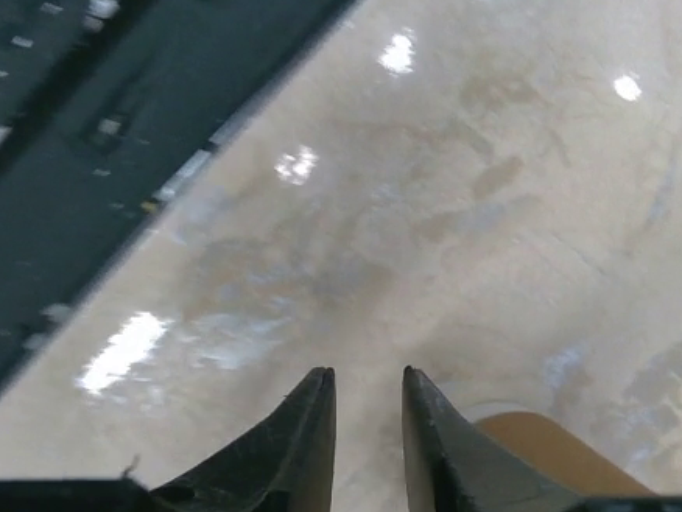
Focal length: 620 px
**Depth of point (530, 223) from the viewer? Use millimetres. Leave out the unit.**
203

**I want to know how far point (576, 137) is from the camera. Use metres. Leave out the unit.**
0.199

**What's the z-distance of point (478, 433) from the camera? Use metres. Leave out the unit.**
0.098

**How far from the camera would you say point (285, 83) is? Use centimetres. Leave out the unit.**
17.3

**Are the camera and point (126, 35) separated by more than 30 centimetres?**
No.

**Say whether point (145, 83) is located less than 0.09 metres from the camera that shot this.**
No.

